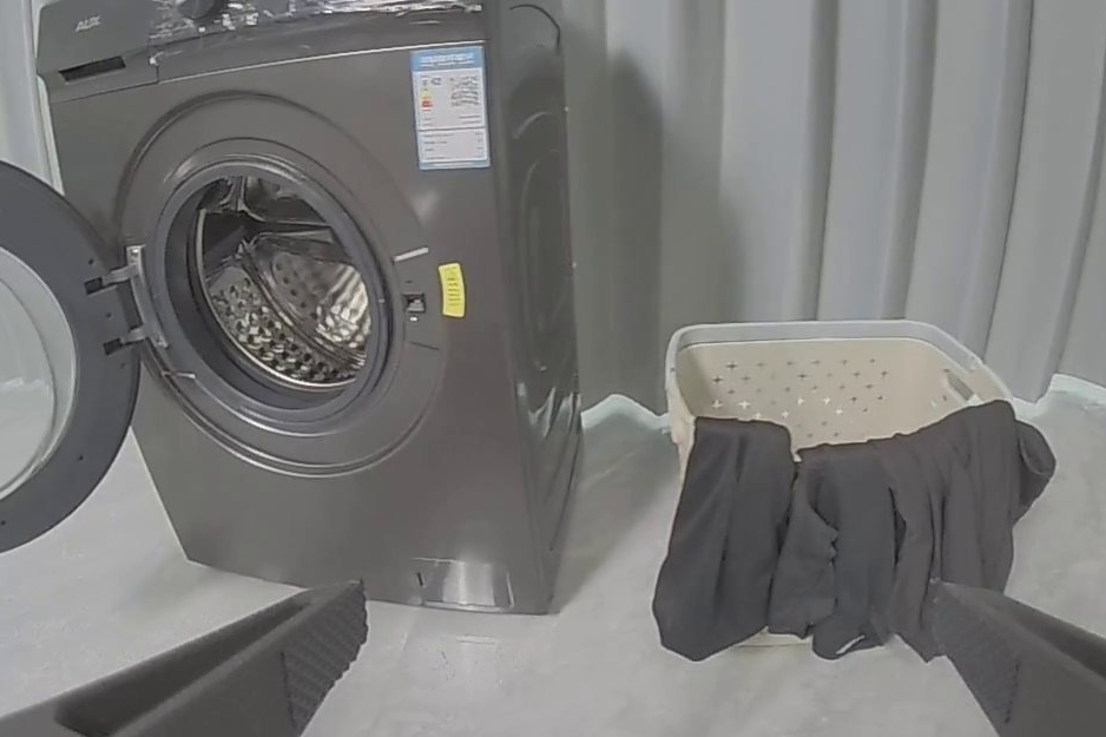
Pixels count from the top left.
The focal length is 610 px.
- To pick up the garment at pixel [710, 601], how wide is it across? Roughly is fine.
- 4 in
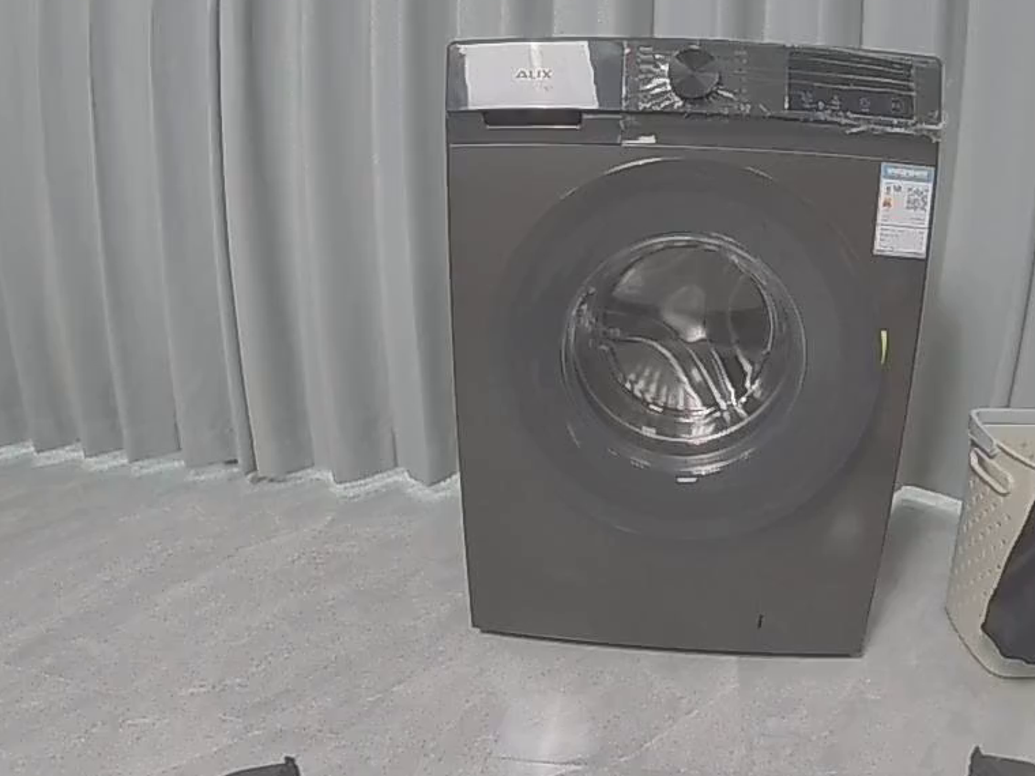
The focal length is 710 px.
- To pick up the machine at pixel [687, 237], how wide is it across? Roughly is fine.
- 23 in
